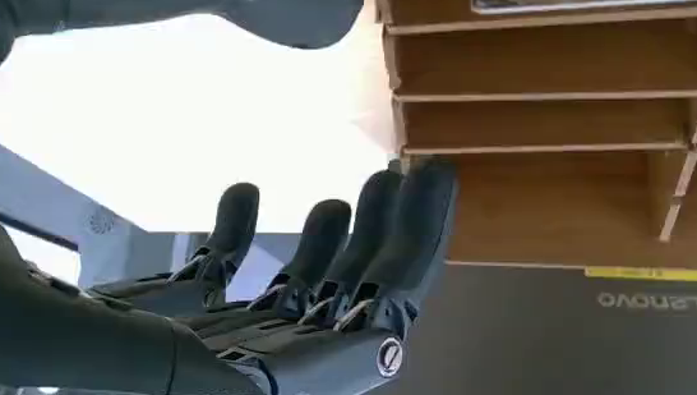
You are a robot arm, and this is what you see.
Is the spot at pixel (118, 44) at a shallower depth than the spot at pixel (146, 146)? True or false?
True
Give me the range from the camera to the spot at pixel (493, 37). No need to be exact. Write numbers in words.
Twenty centimetres
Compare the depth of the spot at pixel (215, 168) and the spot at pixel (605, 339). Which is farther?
The spot at pixel (215, 168)
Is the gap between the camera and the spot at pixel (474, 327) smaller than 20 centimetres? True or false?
False
